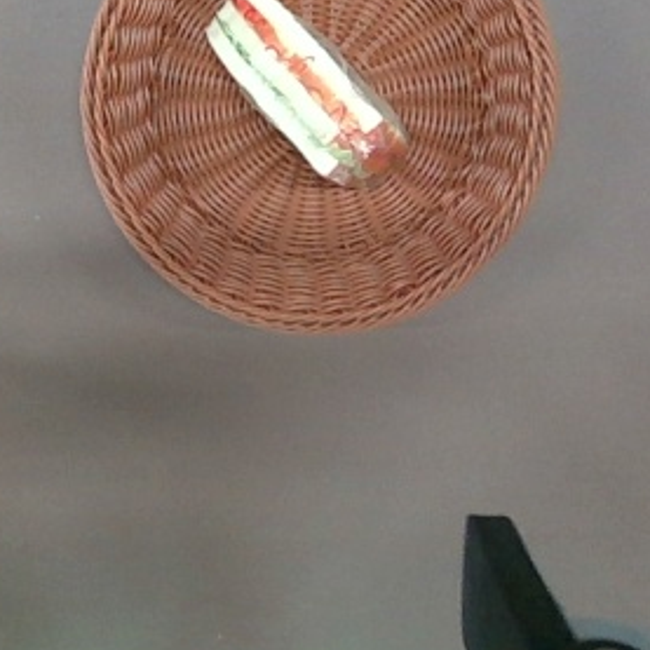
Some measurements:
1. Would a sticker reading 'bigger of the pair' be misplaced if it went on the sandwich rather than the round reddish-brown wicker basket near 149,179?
Yes.
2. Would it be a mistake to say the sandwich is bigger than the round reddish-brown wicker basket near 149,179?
Yes.
